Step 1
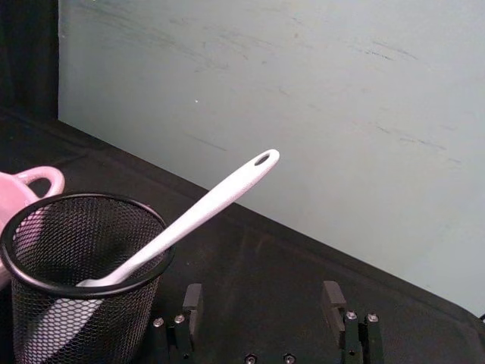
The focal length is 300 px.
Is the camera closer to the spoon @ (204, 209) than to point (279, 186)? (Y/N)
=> Y.
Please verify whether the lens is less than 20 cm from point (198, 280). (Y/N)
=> N.
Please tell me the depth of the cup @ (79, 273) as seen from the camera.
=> It's 22.7 cm away.
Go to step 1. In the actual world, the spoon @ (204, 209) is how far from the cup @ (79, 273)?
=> I'd say 12.3 cm.
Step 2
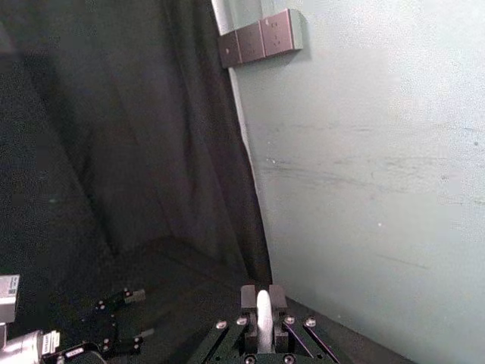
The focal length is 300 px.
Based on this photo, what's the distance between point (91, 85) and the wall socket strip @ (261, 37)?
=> Somewhere around 46.0 cm.
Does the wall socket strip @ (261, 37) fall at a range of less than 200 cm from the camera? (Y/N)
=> Y.
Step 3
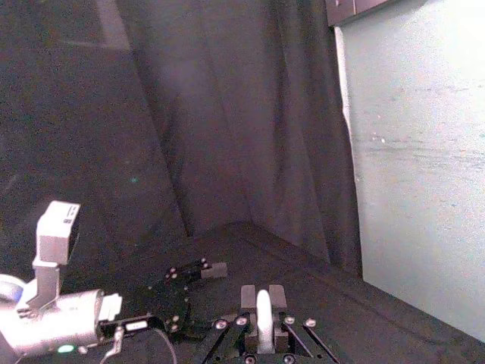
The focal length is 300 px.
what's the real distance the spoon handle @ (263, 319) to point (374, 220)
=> Approximately 78.4 cm.
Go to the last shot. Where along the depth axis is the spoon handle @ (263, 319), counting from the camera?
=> 13.7 cm, roughly.
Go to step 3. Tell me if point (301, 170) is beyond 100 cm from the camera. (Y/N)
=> N.
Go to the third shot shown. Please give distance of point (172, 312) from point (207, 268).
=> roughly 7.7 cm
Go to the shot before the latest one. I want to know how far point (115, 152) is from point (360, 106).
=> About 66.1 cm.
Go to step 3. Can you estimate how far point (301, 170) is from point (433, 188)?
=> Around 32.6 cm.
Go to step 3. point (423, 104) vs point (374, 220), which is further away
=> Point (374, 220) is deeper.
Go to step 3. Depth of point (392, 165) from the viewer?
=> Maybe 73.9 cm.
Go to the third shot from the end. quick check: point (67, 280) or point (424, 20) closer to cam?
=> Point (67, 280), by the look of it.
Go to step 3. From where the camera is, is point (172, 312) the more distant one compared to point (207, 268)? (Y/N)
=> N.
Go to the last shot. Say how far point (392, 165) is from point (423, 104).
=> Around 16.5 cm, point to point.
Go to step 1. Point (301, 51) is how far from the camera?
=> Point (301, 51) sits about 62.9 cm away.
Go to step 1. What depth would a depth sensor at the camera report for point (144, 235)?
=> Around 22.2 cm.
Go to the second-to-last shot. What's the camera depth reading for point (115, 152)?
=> Somewhere near 85.3 cm.
